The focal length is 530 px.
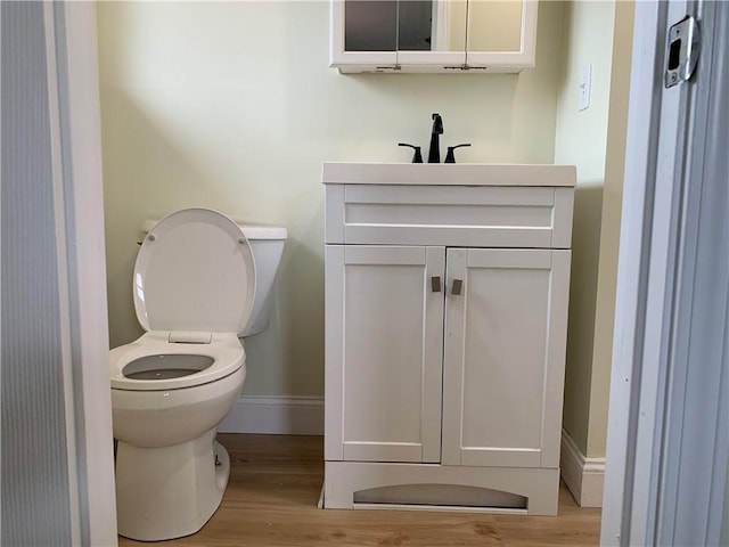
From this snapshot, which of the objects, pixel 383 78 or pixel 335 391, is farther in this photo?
pixel 383 78

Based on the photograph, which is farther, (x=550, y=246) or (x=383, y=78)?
(x=383, y=78)

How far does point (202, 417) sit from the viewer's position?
4.32ft

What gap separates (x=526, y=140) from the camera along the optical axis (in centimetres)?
182

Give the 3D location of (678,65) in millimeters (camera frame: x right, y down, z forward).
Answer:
(285, -189, 478)

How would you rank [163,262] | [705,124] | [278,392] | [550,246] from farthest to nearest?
[278,392] → [163,262] → [550,246] → [705,124]

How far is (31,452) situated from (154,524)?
1005 millimetres

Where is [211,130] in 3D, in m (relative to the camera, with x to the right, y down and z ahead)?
(-0.54, -0.50, 1.86)

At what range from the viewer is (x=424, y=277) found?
1.39 meters

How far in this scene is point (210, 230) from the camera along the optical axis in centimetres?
164

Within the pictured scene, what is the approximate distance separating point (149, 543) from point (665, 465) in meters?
1.28

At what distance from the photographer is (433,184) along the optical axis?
1.37 meters

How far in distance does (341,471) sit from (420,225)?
711 millimetres

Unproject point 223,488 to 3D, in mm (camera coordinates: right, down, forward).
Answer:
(-415, 634, 1558)

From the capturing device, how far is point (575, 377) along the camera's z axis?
162 cm

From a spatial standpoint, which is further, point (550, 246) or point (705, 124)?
point (550, 246)

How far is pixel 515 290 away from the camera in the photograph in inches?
54.7

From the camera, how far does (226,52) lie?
1825 millimetres

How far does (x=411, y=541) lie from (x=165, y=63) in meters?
1.71

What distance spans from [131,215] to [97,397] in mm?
1490

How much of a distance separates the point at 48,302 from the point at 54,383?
0.26 ft

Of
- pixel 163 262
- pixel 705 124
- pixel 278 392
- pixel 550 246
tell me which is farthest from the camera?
pixel 278 392

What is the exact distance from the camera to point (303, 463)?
5.76 ft
